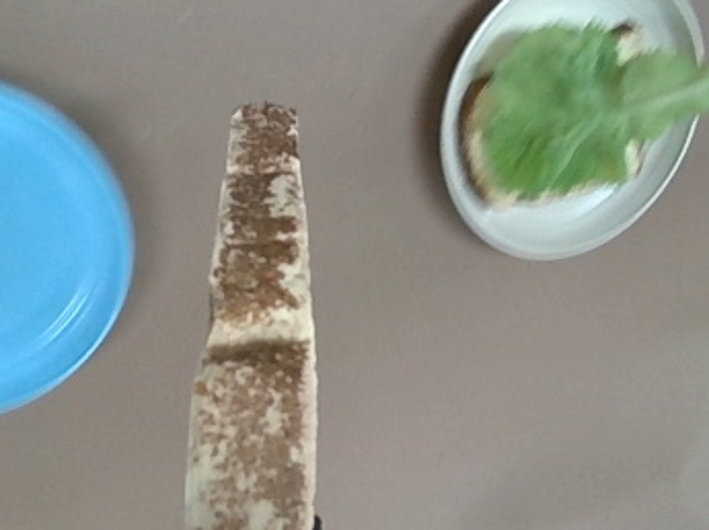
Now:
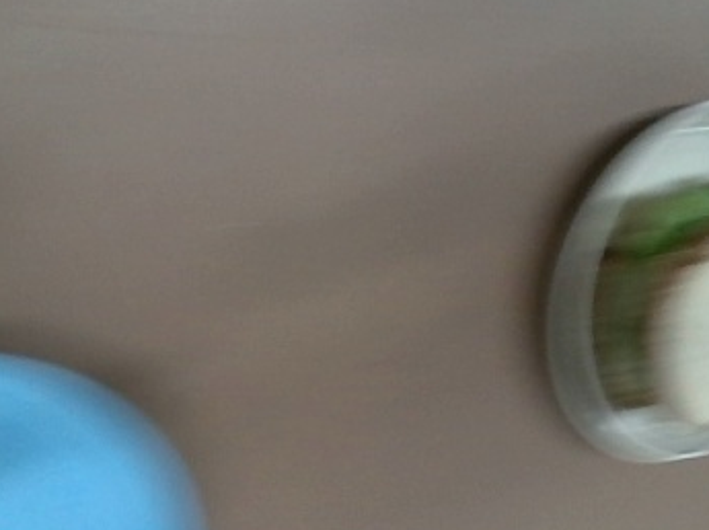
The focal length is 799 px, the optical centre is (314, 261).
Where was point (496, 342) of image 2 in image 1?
[385, 139]
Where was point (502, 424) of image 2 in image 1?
[387, 208]
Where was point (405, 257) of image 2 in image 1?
[312, 59]
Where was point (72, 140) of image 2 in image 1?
out of view
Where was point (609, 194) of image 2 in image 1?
[487, 27]
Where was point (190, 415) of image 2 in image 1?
[134, 162]
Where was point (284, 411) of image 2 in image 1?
[208, 170]
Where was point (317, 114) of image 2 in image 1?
out of view
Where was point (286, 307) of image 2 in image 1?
[213, 87]
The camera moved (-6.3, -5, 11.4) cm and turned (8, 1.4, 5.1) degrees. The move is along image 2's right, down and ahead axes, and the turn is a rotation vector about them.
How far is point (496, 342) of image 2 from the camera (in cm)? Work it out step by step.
In image 1: (385, 139)
Lens distortion: small
Corrected for the turn = (385, 139) rotated by (-8, -1.4, -5.1) degrees = (359, 247)
Parallax in x = 359 - 496 = -137 px
Pixels from centre = 359 - 314 = 45 px
Depth = (focal length · move right - pixels from centre · move ahead) / parallax = (799 · (-6.3) - 45 · 11.4) / (-137) = (-5033.7 - 513) / (-137) = -5546.7 / (-137) = 40.5 cm
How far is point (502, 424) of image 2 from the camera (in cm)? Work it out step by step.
In image 1: (387, 208)
Lens distortion: small
Corrected for the turn = (387, 208) rotated by (-8, -1.4, -5.1) degrees = (367, 314)
Parallax in x = 367 - 502 = -135 px
Pixels from centre = 367 - 314 = 53 px
Depth = (focal length · move right - pixels from centre · move ahead) / parallax = (799 · (-6.3) - 53 · 11.4) / (-135) = (-5033.7 - 604.2) / (-135) = -5637.9 / (-135) = 41.8 cm
